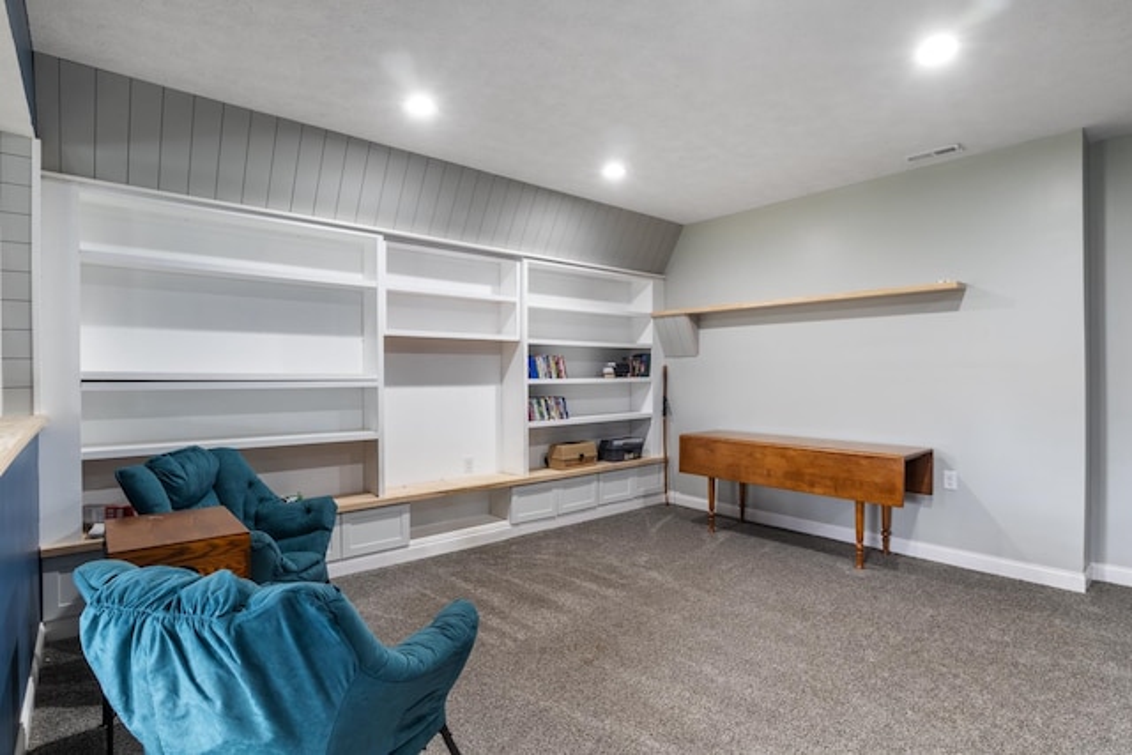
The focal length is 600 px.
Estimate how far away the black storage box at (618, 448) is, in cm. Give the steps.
Endpoints: (598, 450), (643, 448)
True size ≈ 39.5 cm
Size in the image = √((643 − 598)² + (450 − 448)²) = 45 px
Distance from the camera = focal length × true size ÷ size in the image = 600 × 39.5 ÷ 45 = 526.7 cm
